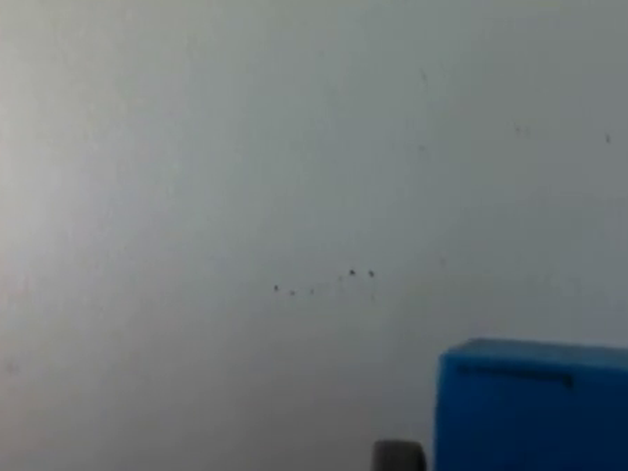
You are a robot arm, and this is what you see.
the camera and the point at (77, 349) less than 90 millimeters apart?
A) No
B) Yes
A
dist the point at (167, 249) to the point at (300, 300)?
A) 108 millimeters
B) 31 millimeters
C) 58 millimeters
B
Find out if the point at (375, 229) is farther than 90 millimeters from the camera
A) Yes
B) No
A
